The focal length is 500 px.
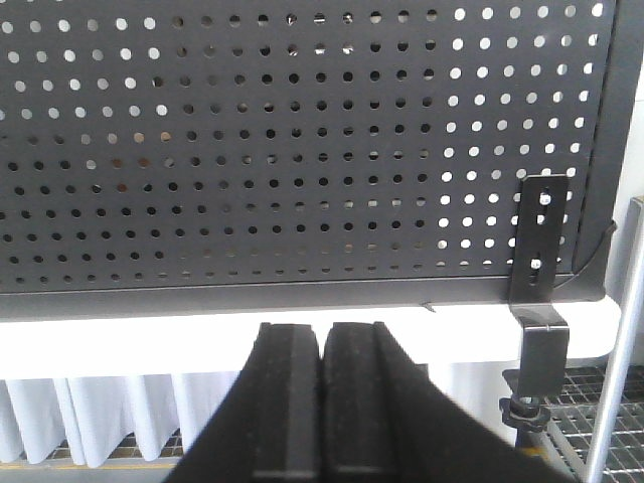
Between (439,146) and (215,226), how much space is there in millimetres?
154

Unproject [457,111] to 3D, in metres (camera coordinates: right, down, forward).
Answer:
(0.084, -0.071, 0.307)

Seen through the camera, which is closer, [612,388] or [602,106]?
[602,106]

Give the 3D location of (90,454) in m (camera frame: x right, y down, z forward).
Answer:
(-0.571, 0.568, 1.254)

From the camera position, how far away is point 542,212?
0.328 metres

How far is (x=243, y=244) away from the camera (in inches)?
13.32

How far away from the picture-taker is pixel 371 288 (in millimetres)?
353

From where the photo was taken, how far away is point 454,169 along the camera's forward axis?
32.0 centimetres

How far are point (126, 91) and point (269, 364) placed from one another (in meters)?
0.257

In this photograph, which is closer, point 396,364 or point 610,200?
point 396,364

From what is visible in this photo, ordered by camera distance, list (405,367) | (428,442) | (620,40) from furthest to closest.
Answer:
(620,40) → (405,367) → (428,442)

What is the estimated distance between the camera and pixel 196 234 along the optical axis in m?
0.335

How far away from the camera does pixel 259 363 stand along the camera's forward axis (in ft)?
0.307

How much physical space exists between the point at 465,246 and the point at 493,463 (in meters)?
0.292

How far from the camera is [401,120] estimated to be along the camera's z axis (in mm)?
308

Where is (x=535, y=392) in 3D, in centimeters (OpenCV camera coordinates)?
(14.7, 11.3, 34.2)

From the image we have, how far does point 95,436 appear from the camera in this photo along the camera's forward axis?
124.1cm

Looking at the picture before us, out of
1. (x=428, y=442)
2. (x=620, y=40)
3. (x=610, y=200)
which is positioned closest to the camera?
(x=428, y=442)

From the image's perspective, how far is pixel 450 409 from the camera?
0.076 meters

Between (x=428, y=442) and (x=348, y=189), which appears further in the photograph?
(x=348, y=189)

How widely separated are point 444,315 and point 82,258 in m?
0.251

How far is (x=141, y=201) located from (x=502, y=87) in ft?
0.778

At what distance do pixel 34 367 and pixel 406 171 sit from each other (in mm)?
278
